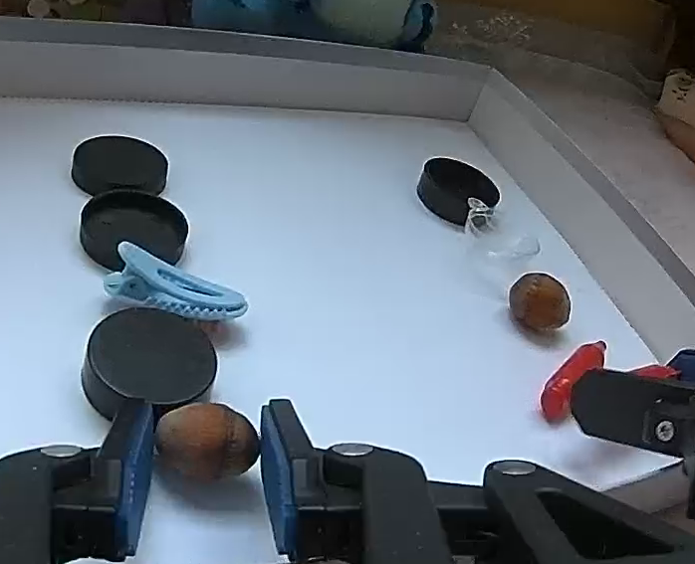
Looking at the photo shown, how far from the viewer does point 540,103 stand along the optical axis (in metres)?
0.436

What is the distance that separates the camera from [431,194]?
29.8 centimetres

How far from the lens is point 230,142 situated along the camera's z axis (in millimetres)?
290

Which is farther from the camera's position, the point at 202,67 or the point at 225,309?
the point at 202,67

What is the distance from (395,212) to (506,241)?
0.049 m

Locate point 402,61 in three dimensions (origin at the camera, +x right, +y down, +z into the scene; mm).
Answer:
(28, -103, 340)

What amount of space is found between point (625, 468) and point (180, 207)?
0.563 ft

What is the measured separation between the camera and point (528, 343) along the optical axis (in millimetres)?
255

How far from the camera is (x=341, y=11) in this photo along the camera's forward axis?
1.104 feet

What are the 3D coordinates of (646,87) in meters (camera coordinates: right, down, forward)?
(0.232, -0.142, 0.519)

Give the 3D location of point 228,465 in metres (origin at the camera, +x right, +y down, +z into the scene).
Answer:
(-0.025, 0.040, 0.156)

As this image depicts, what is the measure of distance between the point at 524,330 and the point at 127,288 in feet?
0.454

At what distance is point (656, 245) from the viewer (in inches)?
11.01

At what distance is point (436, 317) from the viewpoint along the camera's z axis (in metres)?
0.250

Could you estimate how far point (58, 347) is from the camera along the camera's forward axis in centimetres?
18.6

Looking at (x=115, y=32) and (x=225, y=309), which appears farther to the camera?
(x=115, y=32)

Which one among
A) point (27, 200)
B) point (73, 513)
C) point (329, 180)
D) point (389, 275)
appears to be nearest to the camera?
point (73, 513)

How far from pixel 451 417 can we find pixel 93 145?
0.499ft

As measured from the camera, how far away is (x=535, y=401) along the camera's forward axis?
23.3cm

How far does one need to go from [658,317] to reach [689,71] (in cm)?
30.9

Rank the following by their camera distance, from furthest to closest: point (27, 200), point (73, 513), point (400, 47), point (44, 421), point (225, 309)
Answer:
point (400, 47)
point (27, 200)
point (225, 309)
point (44, 421)
point (73, 513)

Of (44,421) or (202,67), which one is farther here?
(202,67)

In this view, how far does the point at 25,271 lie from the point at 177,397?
6.7 centimetres
